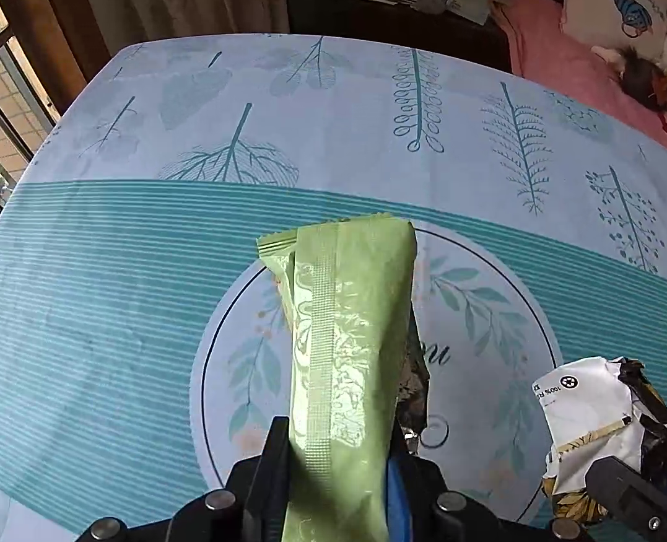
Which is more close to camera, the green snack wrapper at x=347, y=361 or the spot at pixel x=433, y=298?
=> the green snack wrapper at x=347, y=361
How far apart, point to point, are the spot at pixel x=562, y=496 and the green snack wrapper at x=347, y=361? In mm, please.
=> about 108 mm
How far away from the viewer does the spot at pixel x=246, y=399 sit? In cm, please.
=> about 17.8 cm
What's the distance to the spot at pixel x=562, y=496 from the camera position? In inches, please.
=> about 4.4 in
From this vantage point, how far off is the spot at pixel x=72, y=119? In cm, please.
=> about 29.3 cm
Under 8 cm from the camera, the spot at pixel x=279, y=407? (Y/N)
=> N
